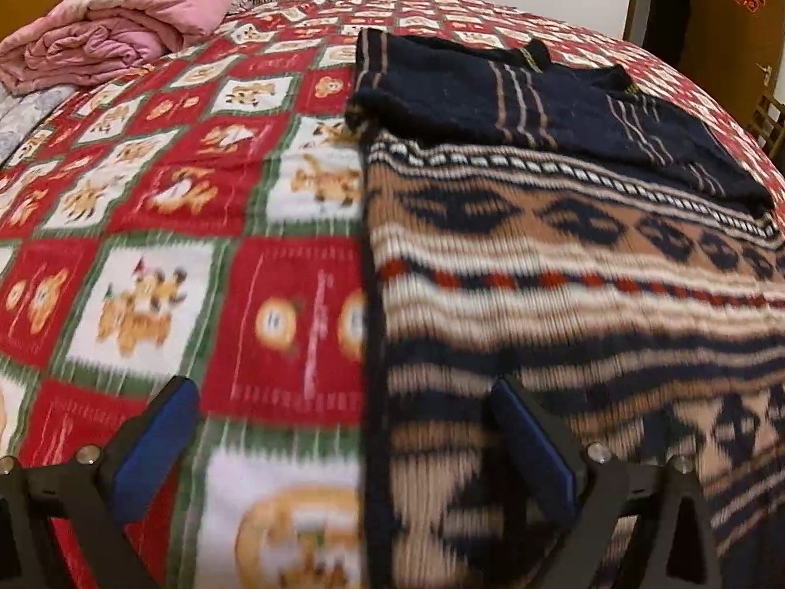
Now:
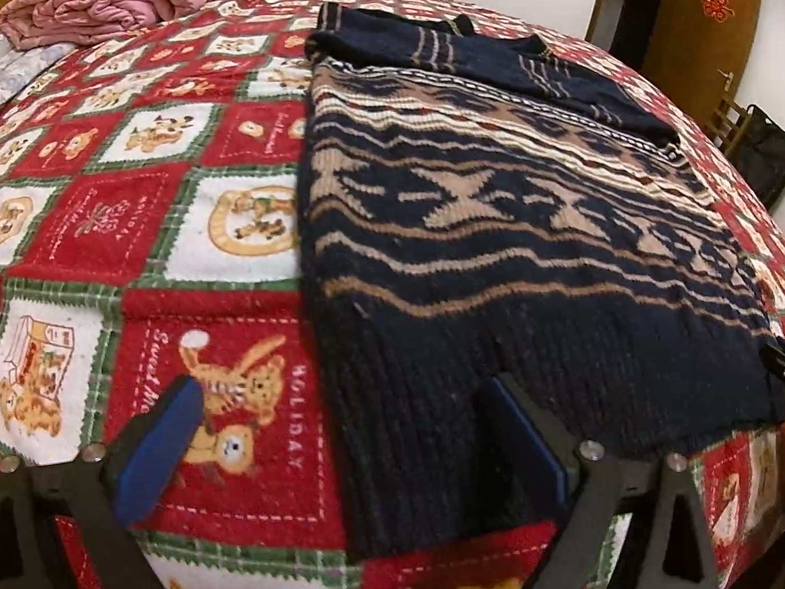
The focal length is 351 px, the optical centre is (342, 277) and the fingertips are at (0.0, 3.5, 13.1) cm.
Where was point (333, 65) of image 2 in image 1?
[393, 152]
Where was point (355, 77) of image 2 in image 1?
[431, 182]
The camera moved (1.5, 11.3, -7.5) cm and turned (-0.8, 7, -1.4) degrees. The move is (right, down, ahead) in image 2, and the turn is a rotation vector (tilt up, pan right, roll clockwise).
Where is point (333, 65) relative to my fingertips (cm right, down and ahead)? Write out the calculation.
In image 1: (393, 152)
Lens distortion: too large to triangulate
Estimated depth ~ 26.8 cm
Right of the camera ~ -0.8 cm
Down from the camera ~ -18.7 cm
Offset = (right, down, depth) - fingertips = (-0.8, -18.7, 26.8) - (0.0, 3.5, 13.1) = (-0.8, -22.2, 13.7) cm
Between the fingers? no
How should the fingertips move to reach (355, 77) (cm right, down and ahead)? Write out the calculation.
In image 1: (431, 182)
Lens distortion: too large to triangulate
Estimated depth ~ 25.5 cm
Right of the camera ~ 1.1 cm
Down from the camera ~ -16.4 cm
Offset = (right, down, depth) - fingertips = (1.1, -16.4, 25.5) - (0.0, 3.5, 13.1) = (1.1, -19.9, 12.4) cm
Between the fingers? no
